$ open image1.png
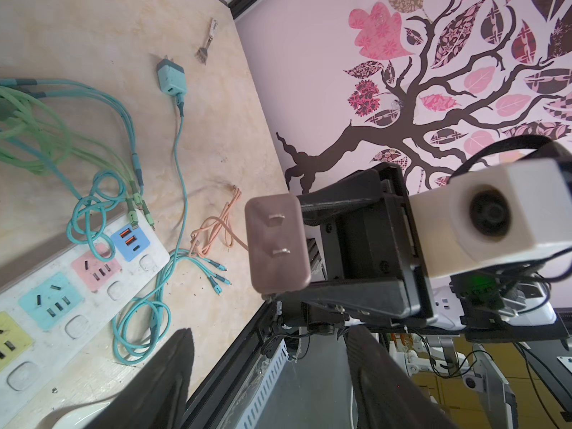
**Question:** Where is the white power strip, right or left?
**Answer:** left

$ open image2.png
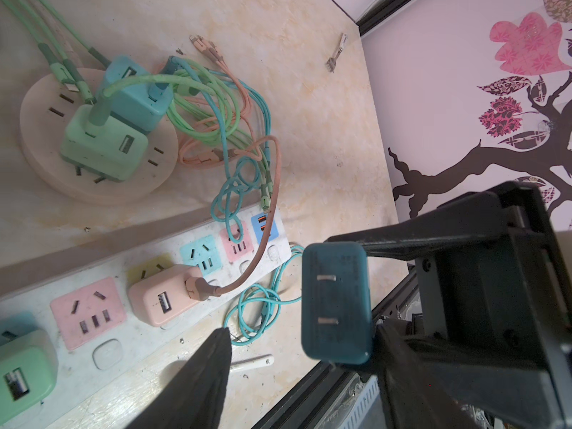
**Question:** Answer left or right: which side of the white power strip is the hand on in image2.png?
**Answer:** right

